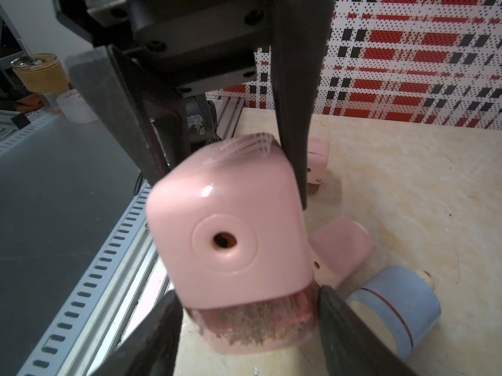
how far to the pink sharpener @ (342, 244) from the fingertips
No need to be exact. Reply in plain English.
From the end effector fingertips to the pink sharpener @ (342, 244) it is 177 millimetres.

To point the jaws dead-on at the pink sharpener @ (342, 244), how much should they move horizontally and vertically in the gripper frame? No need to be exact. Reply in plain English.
Aligning the claw with the pink sharpener @ (342, 244) in the gripper frame takes 105 millimetres right and 74 millimetres down.

